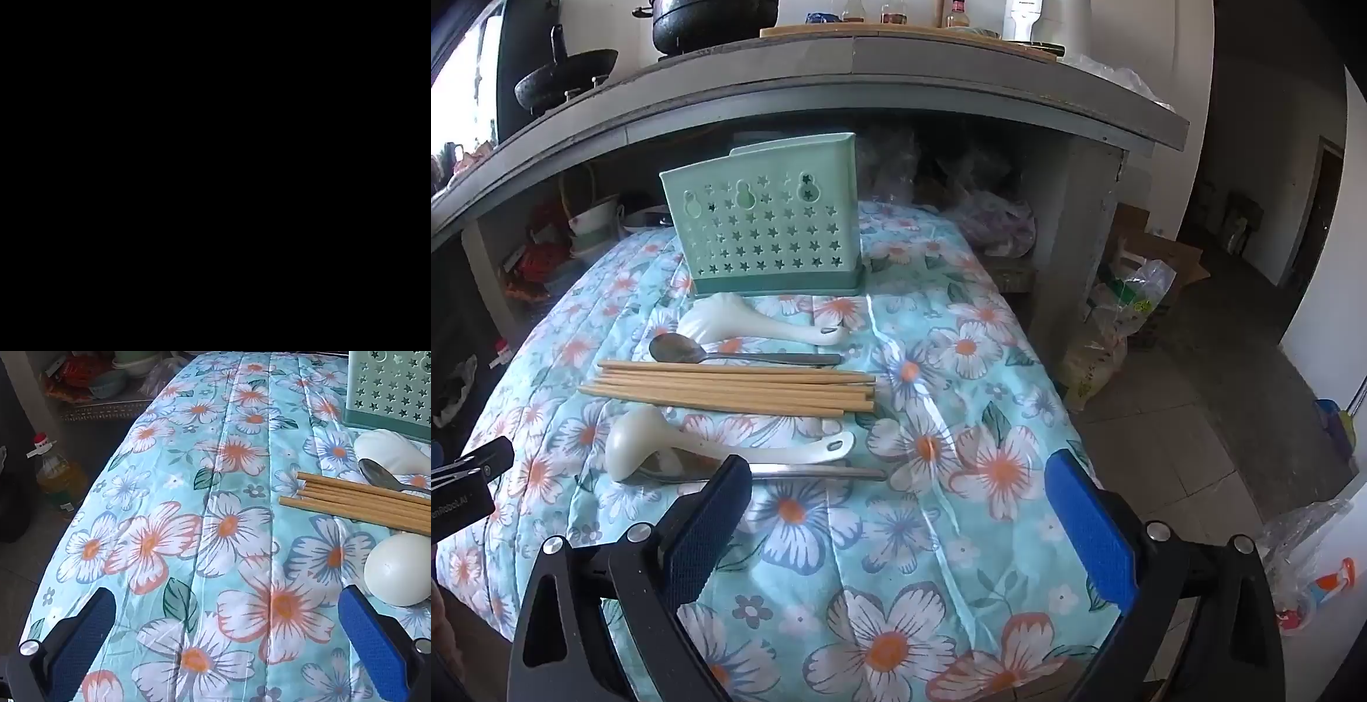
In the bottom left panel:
Operator: The green perforated utensil holder at pixel x=413, y=383 to the floral-clothed table at pixel x=227, y=543, how far?
Robot: 26.6 centimetres
Operator: what depth is the white ladle at pixel x=420, y=572 at
Robot: 14.5 centimetres
Operator: From where this photo was taken, how far away is the oil bottle at pixel x=56, y=476?
Robot: 74.3 centimetres
Operator: Would the metal spoon at pixel x=407, y=485 be more than 40 centimetres from the camera in this shot?
Robot: nope
